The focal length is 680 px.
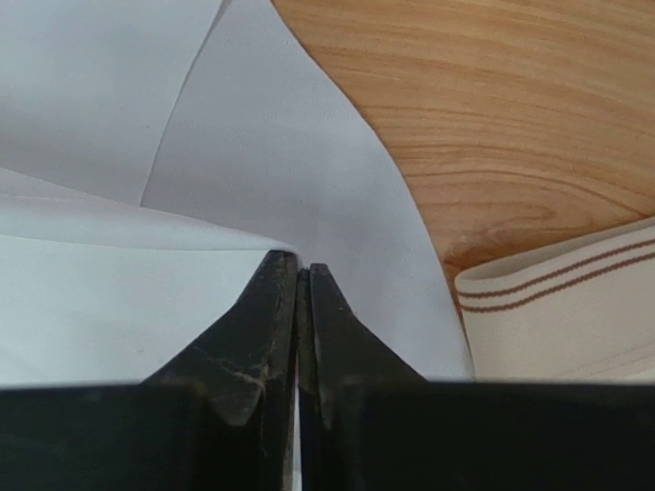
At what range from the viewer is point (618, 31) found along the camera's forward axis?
17.1 cm

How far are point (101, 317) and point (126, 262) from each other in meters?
0.017

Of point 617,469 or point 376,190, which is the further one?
point 376,190

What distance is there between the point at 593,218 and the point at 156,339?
0.120 meters

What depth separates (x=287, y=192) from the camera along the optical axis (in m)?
0.178

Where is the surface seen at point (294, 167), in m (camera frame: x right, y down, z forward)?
(-0.009, -0.021, 0.177)

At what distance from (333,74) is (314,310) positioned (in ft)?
0.274

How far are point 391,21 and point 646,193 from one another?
7.9 cm

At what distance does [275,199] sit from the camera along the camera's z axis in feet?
0.586

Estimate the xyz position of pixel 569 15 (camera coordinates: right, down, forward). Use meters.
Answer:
(0.061, -0.059, 0.171)

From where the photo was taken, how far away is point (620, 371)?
179mm

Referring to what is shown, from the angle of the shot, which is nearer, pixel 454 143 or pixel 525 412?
pixel 525 412

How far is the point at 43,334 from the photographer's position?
185 mm

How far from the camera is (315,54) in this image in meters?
0.173

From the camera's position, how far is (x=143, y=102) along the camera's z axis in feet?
0.574

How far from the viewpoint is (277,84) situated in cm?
17.4

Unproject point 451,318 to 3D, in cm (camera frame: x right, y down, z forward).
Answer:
(3.3, 1.9, 18.4)

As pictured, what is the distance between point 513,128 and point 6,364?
151mm

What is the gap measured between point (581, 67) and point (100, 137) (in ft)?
0.414

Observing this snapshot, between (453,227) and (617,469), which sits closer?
(617,469)

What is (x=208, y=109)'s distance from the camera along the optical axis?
0.574 ft
